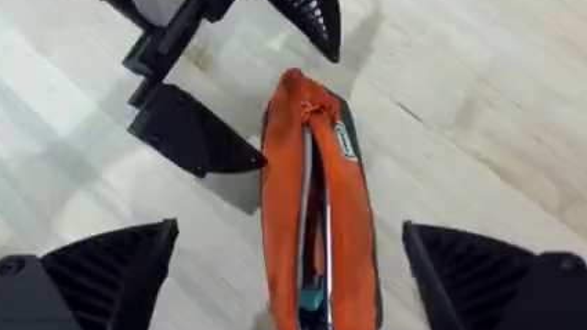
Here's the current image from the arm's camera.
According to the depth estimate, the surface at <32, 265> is 0.14 m from the camera.
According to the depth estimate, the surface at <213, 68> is 0.49 m from the camera.
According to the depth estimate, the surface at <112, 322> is 0.12 m from the camera.
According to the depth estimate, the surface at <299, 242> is 0.36 m from the camera.
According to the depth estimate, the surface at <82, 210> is 0.46 m from the camera.
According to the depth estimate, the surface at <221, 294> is 0.43 m from the camera.
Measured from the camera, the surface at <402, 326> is 0.41 m away.
